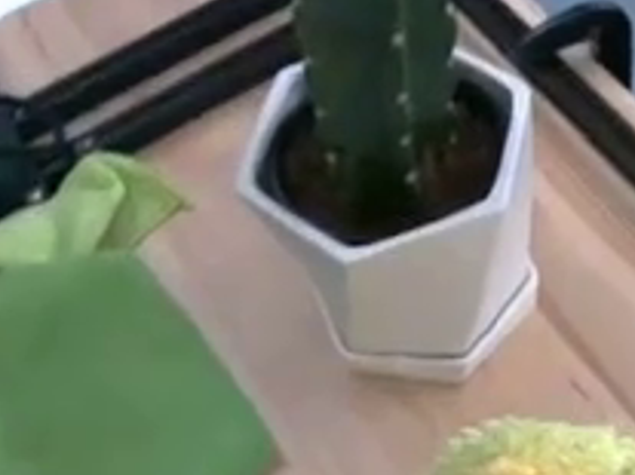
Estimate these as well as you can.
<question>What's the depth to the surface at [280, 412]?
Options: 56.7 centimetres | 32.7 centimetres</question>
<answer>56.7 centimetres</answer>
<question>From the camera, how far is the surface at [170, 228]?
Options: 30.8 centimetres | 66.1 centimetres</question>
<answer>66.1 centimetres</answer>
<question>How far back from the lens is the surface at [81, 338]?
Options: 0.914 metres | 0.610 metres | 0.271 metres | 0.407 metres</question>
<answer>0.610 metres</answer>
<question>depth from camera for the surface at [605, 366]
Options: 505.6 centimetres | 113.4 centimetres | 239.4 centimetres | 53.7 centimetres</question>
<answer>53.7 centimetres</answer>
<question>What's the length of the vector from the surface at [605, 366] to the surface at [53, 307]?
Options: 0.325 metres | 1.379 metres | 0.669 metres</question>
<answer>0.325 metres</answer>
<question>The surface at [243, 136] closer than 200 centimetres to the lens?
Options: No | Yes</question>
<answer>Yes</answer>
